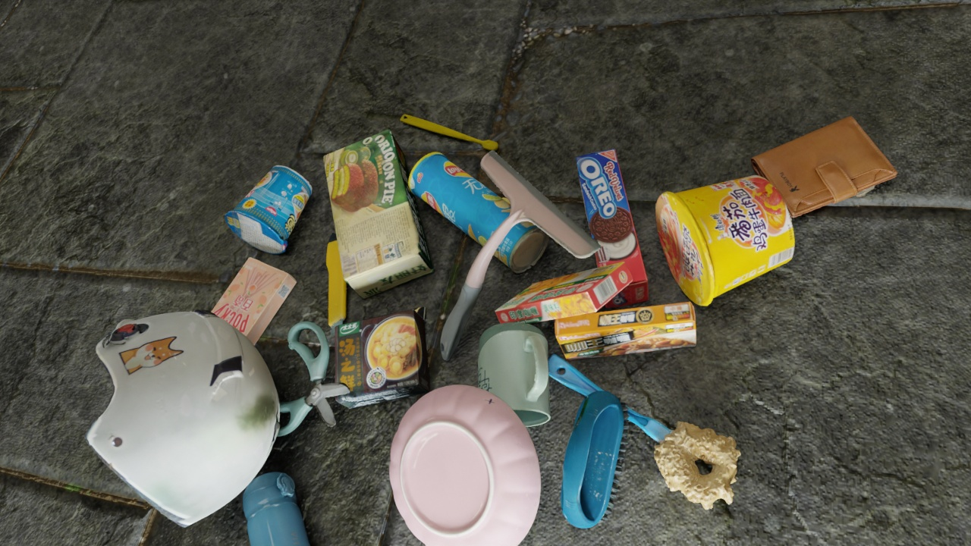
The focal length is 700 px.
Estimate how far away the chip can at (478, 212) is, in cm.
94.4
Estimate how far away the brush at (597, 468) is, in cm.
72.9
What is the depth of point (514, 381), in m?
0.753
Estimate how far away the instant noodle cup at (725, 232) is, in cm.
79.7
